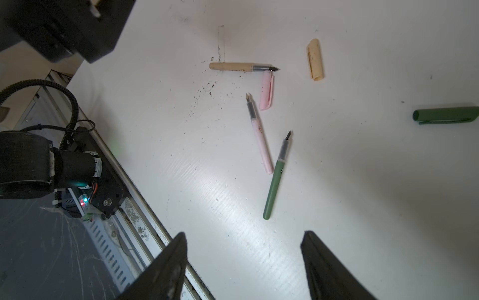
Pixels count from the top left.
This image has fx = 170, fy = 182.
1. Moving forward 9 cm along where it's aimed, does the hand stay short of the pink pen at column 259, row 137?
Yes.
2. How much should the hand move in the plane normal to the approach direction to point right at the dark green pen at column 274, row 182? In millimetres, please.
Go 44 mm to the right and 63 mm down.
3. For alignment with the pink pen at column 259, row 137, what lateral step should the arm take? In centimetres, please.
About 2.4 cm to the right, I think.
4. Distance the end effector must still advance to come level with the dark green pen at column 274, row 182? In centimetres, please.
I'd say 12.9 cm.
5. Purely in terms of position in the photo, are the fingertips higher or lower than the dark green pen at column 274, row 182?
In the photo, the fingertips appear lower than the dark green pen at column 274, row 182.
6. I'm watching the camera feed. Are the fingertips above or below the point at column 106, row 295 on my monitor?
In the 2D image, the fingertips are above the point at column 106, row 295.
